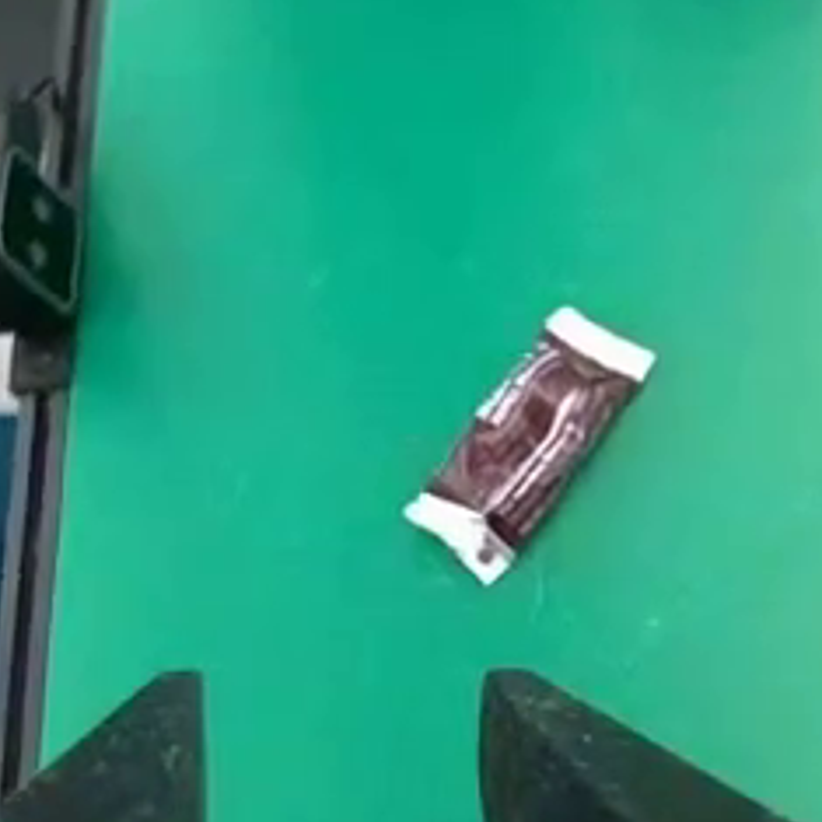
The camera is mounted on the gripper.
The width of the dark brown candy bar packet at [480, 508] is 0.031 m.
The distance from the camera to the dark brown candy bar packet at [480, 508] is 0.310 m.
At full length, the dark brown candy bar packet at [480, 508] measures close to 0.074 m.
